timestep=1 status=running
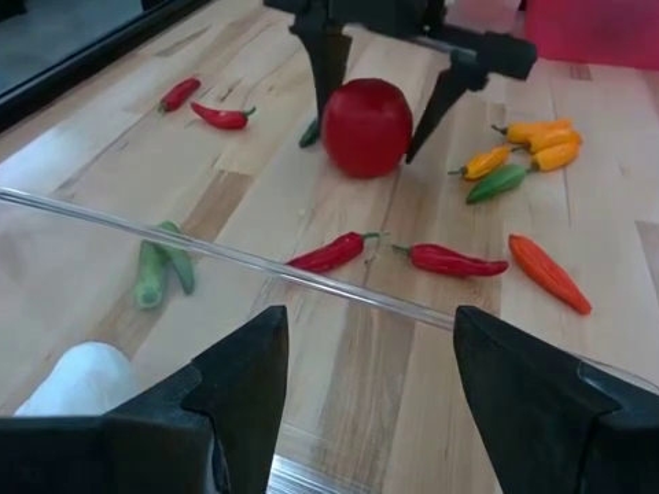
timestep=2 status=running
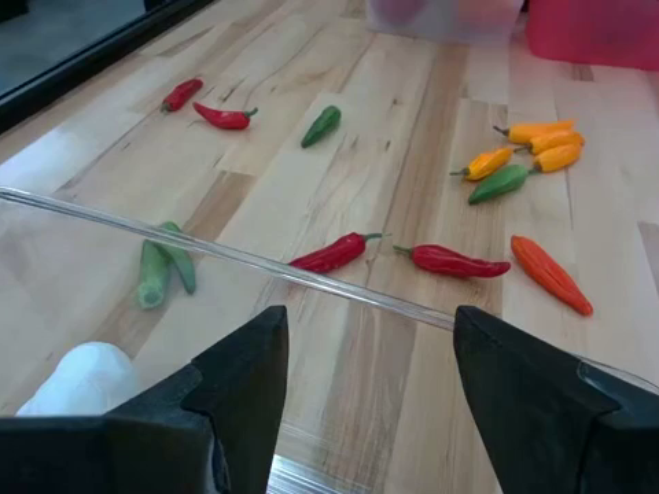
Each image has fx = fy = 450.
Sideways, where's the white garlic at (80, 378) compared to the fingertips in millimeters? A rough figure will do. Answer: left by 96
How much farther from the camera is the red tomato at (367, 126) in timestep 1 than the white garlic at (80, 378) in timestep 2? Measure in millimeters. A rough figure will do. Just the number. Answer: 143
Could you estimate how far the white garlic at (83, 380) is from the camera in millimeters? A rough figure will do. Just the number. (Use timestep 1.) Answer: 151
